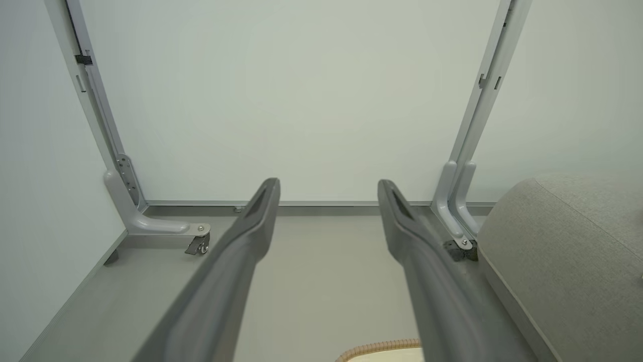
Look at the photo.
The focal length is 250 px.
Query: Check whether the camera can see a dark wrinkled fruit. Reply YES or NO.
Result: NO
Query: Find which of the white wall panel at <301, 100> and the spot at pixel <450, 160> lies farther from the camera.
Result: the spot at pixel <450, 160>
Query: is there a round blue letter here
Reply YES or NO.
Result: NO
